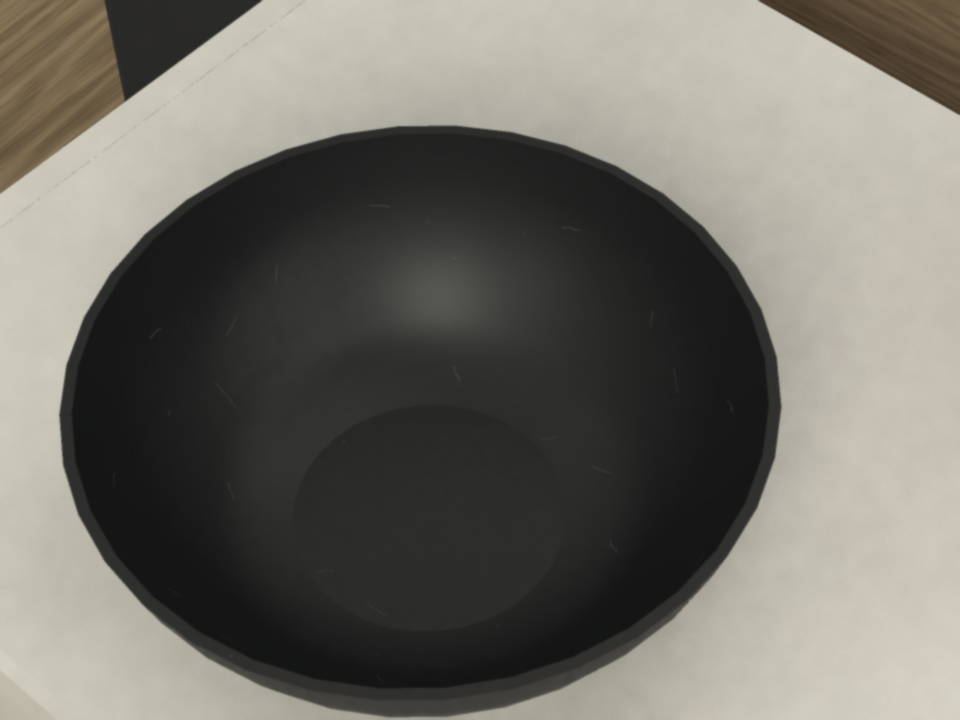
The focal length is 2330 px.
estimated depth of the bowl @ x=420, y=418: 630 mm
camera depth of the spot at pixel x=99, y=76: 1554 mm
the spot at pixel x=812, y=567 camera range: 603 mm
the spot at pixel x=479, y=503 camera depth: 613 mm
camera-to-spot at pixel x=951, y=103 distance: 851 mm
